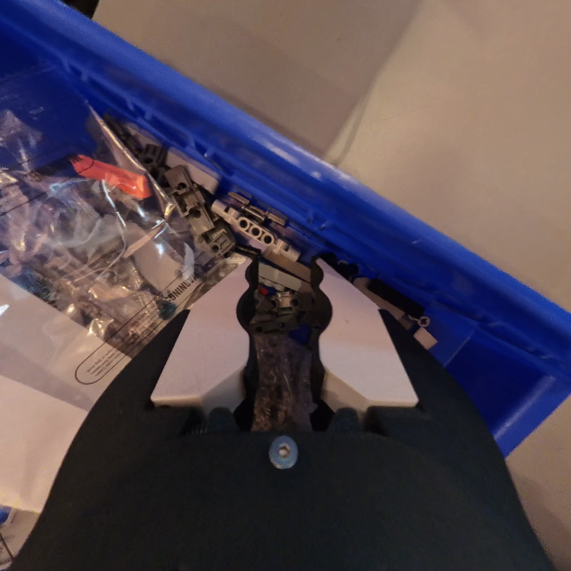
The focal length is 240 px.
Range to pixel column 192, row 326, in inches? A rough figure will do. Depth: 3 inches.
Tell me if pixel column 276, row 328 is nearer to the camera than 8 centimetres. no
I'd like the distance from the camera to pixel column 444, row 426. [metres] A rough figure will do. It's about 0.06 metres away.
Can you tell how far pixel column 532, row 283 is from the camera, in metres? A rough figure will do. It's roughly 0.15 metres from the lens.
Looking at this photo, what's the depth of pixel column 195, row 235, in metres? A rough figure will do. It's about 0.14 metres away.
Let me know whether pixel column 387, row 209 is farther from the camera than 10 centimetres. no
